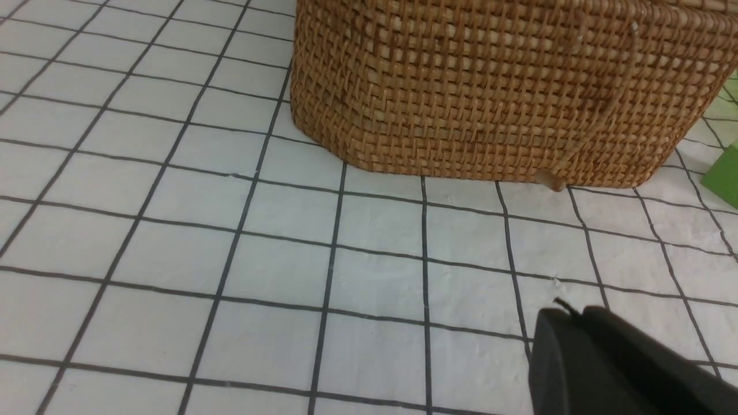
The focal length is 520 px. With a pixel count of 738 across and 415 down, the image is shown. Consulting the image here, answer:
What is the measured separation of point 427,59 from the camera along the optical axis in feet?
0.86

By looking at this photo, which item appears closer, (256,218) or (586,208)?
(256,218)

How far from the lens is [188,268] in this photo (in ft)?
0.79

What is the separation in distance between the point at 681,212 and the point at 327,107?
9.21 inches

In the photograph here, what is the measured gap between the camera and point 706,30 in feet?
0.85

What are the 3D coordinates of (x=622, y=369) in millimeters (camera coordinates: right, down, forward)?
(44, 27, 92)

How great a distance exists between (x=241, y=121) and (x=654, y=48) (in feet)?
0.76

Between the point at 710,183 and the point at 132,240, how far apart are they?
1.187 feet

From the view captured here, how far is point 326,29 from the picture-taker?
27.3 centimetres

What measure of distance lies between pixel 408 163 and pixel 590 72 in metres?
0.11

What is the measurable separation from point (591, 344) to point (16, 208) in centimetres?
25.8

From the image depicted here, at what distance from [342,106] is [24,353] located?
7.28 inches

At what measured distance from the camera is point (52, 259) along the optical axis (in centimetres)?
23.1

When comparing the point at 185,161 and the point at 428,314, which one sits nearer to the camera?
the point at 428,314

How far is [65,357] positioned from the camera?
202 millimetres

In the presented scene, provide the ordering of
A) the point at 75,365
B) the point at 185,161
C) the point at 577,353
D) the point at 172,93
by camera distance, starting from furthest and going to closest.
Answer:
1. the point at 172,93
2. the point at 185,161
3. the point at 75,365
4. the point at 577,353

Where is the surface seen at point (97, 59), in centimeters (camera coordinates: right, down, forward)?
(-17.8, -10.1, 34.1)

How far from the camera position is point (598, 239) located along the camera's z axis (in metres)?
0.30

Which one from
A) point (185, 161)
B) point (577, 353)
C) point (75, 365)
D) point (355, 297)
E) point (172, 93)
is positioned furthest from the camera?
point (172, 93)

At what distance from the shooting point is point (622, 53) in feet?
0.86

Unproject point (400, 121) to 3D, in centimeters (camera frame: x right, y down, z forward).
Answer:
(1.6, -5.1, 28.5)

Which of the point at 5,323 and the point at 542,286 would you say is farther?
the point at 542,286

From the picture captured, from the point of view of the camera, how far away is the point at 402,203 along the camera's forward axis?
295 mm
